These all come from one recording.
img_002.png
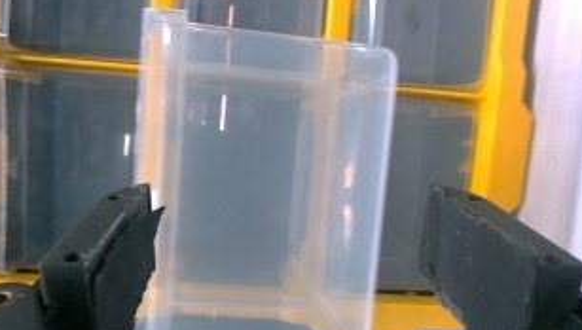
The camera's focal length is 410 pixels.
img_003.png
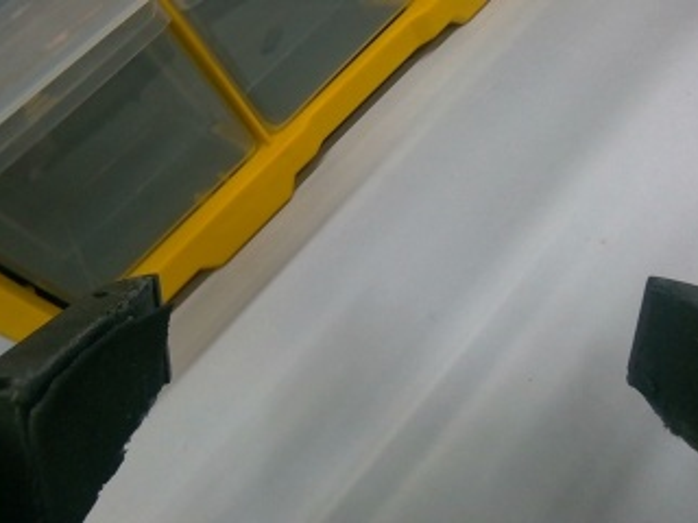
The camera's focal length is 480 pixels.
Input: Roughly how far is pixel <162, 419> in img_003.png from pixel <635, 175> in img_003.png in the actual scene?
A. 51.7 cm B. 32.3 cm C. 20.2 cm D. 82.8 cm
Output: C
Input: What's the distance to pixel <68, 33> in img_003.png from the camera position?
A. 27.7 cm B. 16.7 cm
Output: B
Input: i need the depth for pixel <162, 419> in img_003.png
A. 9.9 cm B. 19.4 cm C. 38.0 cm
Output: B
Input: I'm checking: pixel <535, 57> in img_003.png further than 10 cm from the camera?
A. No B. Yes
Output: B
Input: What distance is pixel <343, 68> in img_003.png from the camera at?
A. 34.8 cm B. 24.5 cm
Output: B
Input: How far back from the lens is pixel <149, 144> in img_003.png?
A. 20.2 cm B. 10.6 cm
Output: A
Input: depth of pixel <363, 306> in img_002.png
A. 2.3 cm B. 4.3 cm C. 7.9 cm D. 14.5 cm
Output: D
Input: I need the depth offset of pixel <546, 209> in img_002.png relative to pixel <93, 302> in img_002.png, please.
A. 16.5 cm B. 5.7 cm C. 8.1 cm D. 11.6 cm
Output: A
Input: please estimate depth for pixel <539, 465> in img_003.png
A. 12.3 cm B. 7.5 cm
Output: A
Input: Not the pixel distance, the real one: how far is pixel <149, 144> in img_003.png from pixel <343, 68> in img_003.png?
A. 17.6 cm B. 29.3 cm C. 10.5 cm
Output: C
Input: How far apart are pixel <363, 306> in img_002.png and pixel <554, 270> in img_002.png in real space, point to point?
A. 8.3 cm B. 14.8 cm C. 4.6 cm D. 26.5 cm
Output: A
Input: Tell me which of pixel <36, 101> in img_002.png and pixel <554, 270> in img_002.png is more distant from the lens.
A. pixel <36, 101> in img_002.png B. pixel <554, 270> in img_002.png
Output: A
